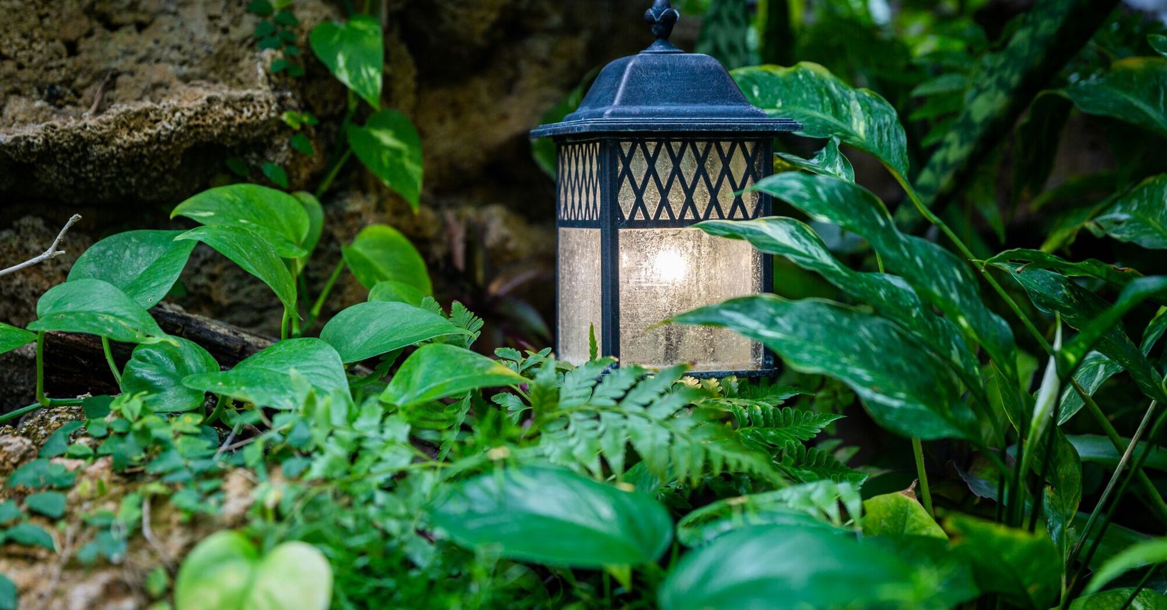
**nearer the camera? the seeded glass panel at (677, 291) or the large glossy leaf at (853, 358)
[A] the seeded glass panel [B] the large glossy leaf**
B

**Which is nearer to us in this shot, the spot at pixel (937, 286) or the plant stem at (1110, 490)?
[A] the spot at pixel (937, 286) [B] the plant stem at (1110, 490)**
A

**What distance is the lattice metalwork panel at (687, 180) from the camera at?
[A] 87.5 centimetres [B] 19.5 centimetres [C] 9.2 centimetres [D] 41.3 centimetres**
A

**In this picture, how far from the camera is the spot at pixel (889, 388)?
[A] 62.7 centimetres [B] 12.2 centimetres [C] 36.3 centimetres [D] 21.1 centimetres**
A

**Find the distance between the spot at pixel (238, 44) and the camera.
[A] 835.8 centimetres [B] 122.9 centimetres [C] 232.8 centimetres [D] 441.1 centimetres**
B

**Could you work out the distance between the plant stem at (1110, 490) and the lattice metalwork panel at (687, 180)?
[A] 95.1 centimetres [B] 44.8 centimetres**
B

**i need the depth for the spot at pixel (78, 366)
[A] 47.9 centimetres [B] 321.5 centimetres [C] 90.4 centimetres [D] 170.4 centimetres**
C

